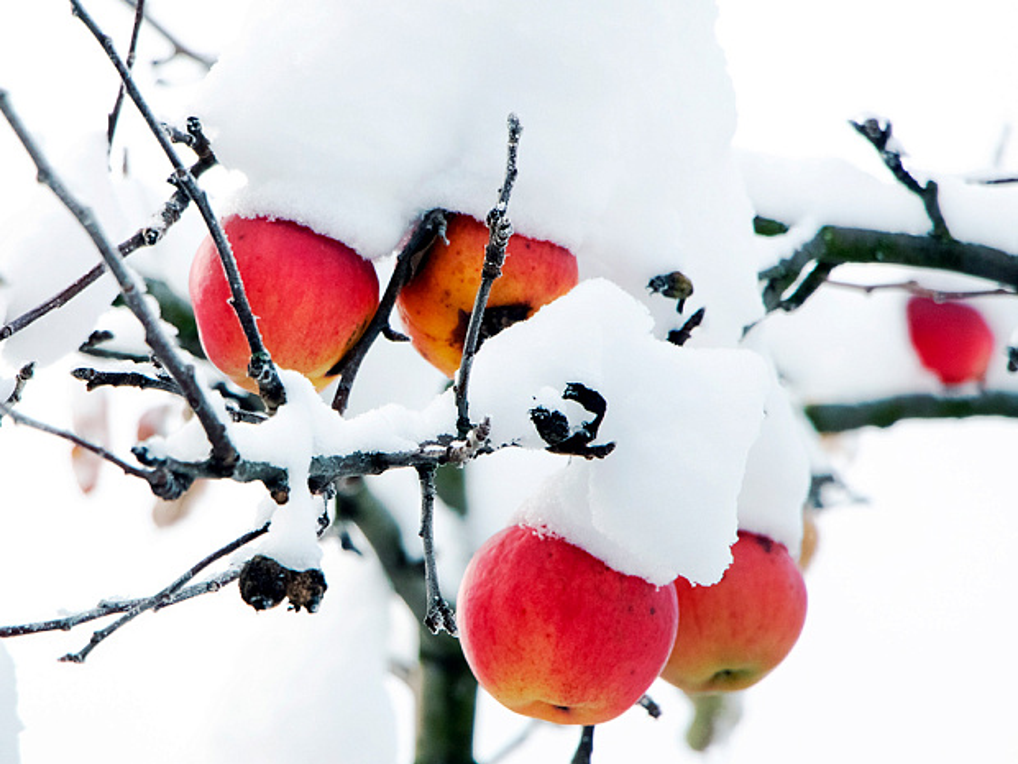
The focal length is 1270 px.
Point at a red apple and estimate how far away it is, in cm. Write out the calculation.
Pixel: (560, 628)
Edge pixels: (460, 584), (659, 672)
Apparent size = √((659 − 460)² + (672 − 584)²) = 218 px
True size ≈ 7.2 cm
Depth = focal length × true size ÷ apparent size = 1270 × 7.2 ÷ 218 = 41.9 cm
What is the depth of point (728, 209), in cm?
50.9
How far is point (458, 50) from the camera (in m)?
0.425
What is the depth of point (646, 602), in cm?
42.4
